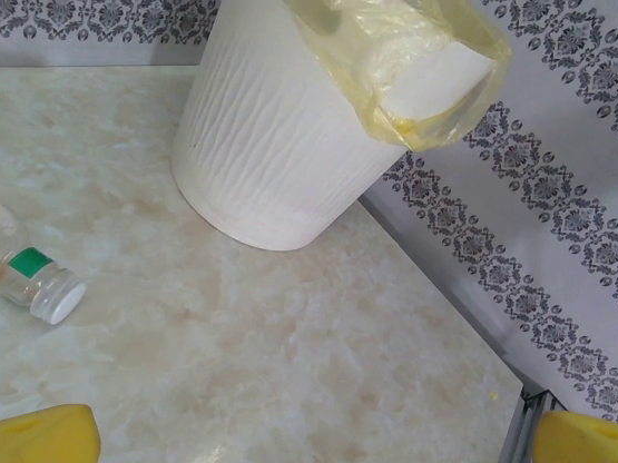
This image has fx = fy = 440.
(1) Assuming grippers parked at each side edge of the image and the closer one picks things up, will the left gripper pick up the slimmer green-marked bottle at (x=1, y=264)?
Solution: Yes.
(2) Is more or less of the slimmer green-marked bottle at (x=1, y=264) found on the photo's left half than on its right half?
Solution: More.
